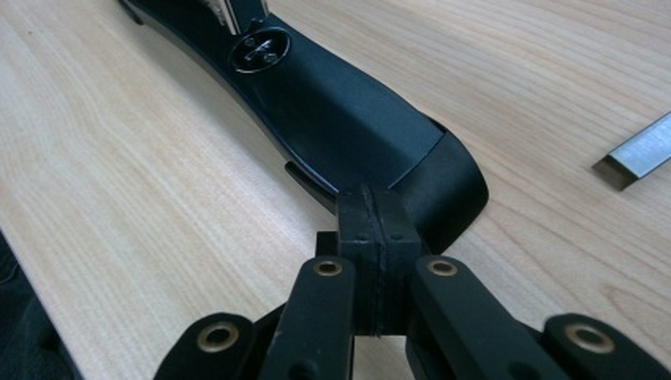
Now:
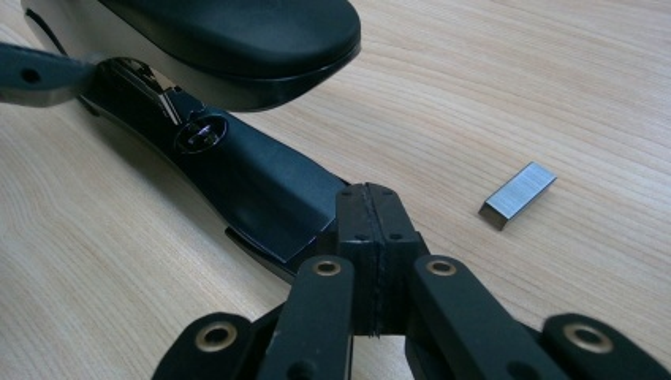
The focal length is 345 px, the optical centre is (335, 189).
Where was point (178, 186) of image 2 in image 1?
[232, 109]
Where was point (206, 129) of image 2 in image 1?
[266, 44]
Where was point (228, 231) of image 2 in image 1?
[289, 167]
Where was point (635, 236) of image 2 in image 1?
out of view
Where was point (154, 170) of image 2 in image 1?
[205, 90]
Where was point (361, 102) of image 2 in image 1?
[447, 23]
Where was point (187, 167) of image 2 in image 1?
[245, 87]
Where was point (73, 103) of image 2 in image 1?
[114, 8]
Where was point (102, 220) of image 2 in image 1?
[150, 142]
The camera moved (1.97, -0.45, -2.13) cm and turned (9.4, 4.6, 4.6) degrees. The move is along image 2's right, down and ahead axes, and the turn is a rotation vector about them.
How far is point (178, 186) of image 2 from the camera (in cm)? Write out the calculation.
Same point in image 1: (232, 109)
Lens distortion: small
Corrected for the turn = (232, 109) rotated by (-9.4, -4.6, -4.6) degrees = (200, 175)
Parallax in x = 200 - 178 = 22 px
Pixels from centre = 200 - 335 = -135 px
Depth = (focal length · move right - pixels from centre · move ahead) / parallax = (345 · 1.97 - (-135) · (-2.13)) / 22 = (679.65 - 287.55) / 22 = 392.1 / 22 = 17.8 cm
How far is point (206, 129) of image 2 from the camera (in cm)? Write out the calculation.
Same point in image 1: (266, 44)
Lens distortion: small
Corrected for the turn = (266, 44) rotated by (-9.4, -4.6, -4.6) degrees = (232, 111)
Parallax in x = 232 - 206 = 26 px
Pixels from centre = 232 - 335 = -103 px
Depth = (focal length · move right - pixels from centre · move ahead) / parallax = (345 · 1.97 - (-103) · (-2.13)) / 26 = (679.65 - 219.39) / 26 = 460.26 / 26 = 17.7 cm
